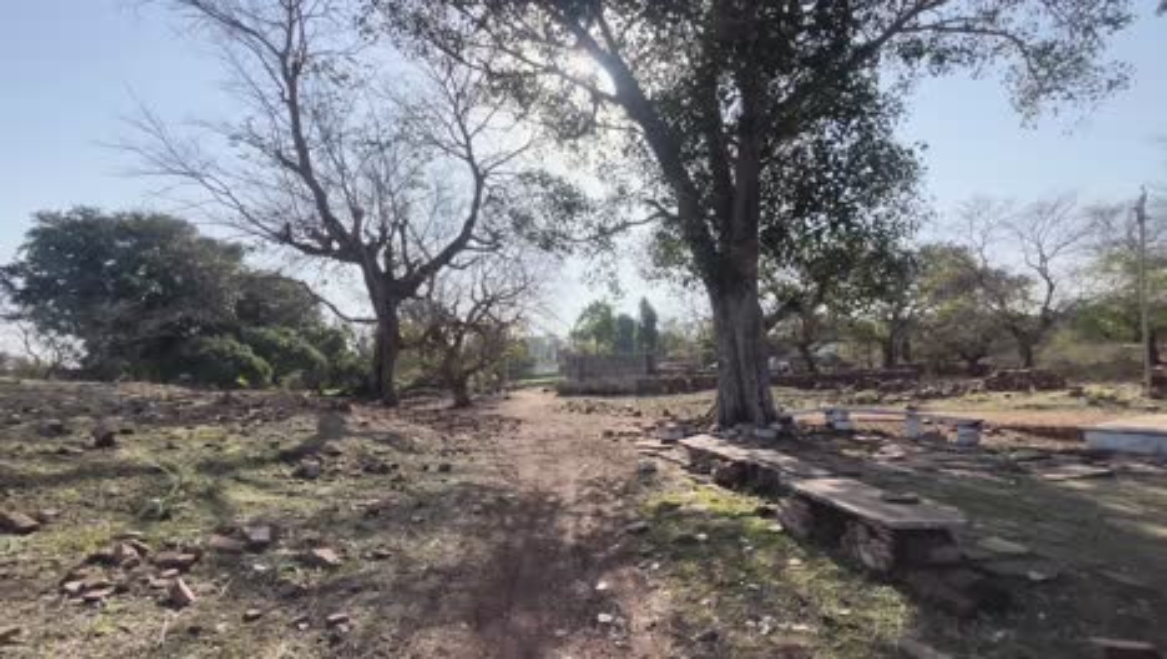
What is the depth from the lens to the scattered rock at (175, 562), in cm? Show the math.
Edges: (152, 558), (197, 562)
Actual size parallel to the image plane ≈ 23.7 cm
Size in pixels = √((197 - 152)² + (562 - 558)²) = 45 px
Focal length ≈ 760 px
Depth = focal length · actual size / size in pixels = 760 · 23.7 / 45 = 400.3 cm
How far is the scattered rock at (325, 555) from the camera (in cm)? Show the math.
Edges: (307, 554), (341, 559)
Actual size parallel to the image plane ≈ 19.7 cm
Size in pixels = √((341 - 307)² + (559 - 554)²) = 34 px
Depth = focal length · actual size / size in pixels = 760 · 19.7 / 34 = 440.4 cm
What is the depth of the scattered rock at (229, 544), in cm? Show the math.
Edges: (206, 541), (246, 547)
Actual size parallel to the image plane ≈ 22.8 cm
Size in pixels = √((246 - 206)² + (547 - 541)²) = 40 px
Depth = focal length · actual size / size in pixels = 760 · 22.8 / 40 = 433.2 cm
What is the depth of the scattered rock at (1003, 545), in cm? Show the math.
Edges: (978, 540), (1029, 553)
Actual size parallel to the image plane ≈ 27.3 cm
Size in pixels = √((1029 - 978)² + (553 - 540)²) = 53 px
Depth = focal length · actual size / size in pixels = 760 · 27.3 / 53 = 391.5 cm
